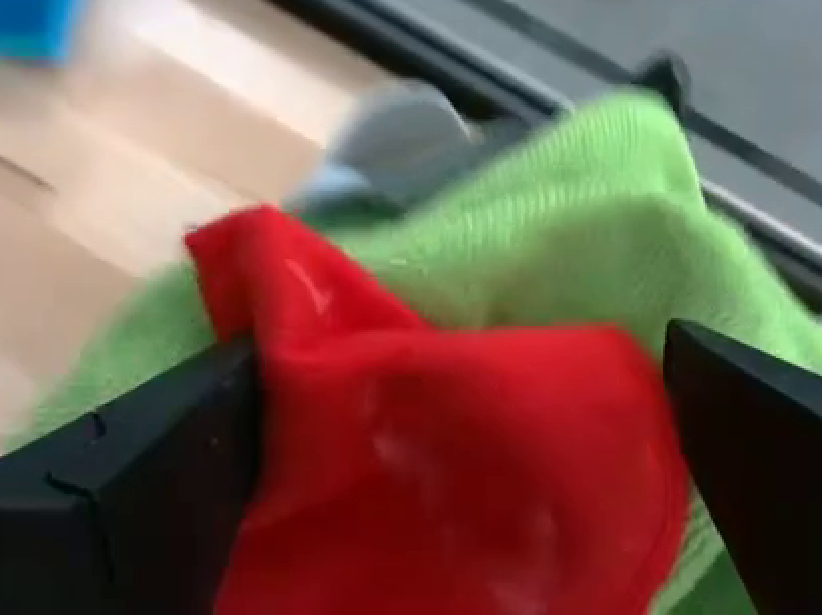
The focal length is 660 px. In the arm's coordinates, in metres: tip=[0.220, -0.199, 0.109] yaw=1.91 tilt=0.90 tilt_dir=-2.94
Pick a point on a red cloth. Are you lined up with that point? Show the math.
Red cloth: pixel (443, 435)
Spot straight below the gripper: (481, 358)
Gap right in the image ≈ -0.008 m
Gap up in the image ≈ -0.014 m
Image right, in the arm's axes = (cos(yaw), sin(yaw)) = (cos(1.91), sin(1.91)) = (-0.333, 0.943)
Image up, in the arm's axes = (-sin(yaw), cos(yaw)) = (-0.943, -0.333)
Move = gap right * image right + gap up * image up = -0.008 * (-0.333, 0.943) + (-0.014) * (-0.943, -0.333) = (0.016, -0.003) m
New position = tip + move = (0.220, -0.199) + (0.016, -0.003) = (0.236, -0.202) m
Length of the move = sqrt(0.016^2 + (-0.003)^2) = 0.016 m
Lined up (within 0.02 m)? 0.016 < 0.02, so yes
